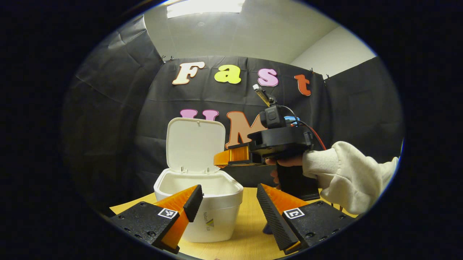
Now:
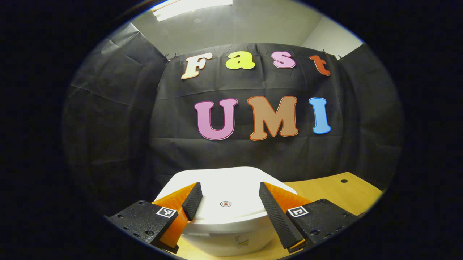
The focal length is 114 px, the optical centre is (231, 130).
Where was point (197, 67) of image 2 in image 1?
[188, 74]
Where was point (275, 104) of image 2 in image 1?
[251, 120]
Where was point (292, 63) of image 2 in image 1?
[276, 81]
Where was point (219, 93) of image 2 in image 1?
[204, 103]
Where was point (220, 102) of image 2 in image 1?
[203, 112]
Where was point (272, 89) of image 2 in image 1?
[251, 105]
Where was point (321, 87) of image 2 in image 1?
[298, 106]
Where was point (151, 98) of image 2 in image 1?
[142, 98]
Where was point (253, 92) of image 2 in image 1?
[233, 106]
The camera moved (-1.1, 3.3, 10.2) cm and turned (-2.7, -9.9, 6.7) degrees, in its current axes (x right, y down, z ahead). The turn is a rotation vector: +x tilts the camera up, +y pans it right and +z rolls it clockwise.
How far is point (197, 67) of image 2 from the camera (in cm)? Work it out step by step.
Same point in image 1: (188, 74)
Lens distortion: too large to triangulate
Depth ≈ 77.1 cm
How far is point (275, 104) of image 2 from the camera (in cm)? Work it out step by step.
Same point in image 1: (251, 120)
Lens distortion: too large to triangulate
Depth ≈ 64.9 cm
